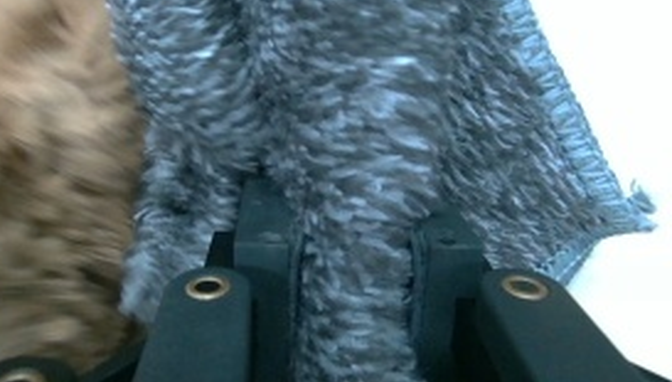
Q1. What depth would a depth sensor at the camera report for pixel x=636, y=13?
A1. 17.6 centimeters.

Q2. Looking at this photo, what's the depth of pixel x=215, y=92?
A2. 8.8 centimeters.

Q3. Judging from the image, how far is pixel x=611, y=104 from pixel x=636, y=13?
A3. 3.4 centimeters.

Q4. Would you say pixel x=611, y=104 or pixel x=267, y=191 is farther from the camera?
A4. Pixel x=611, y=104.

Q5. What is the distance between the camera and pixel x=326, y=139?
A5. 8.2 centimeters.

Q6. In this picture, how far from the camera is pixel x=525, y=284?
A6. 7.6 centimeters.

